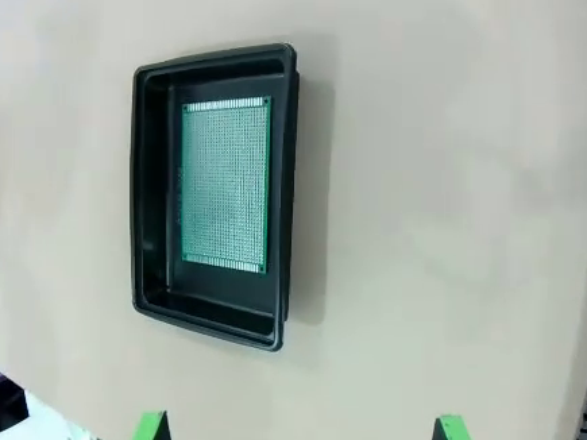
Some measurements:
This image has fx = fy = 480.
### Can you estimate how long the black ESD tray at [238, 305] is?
It comes to about 7.4 inches.

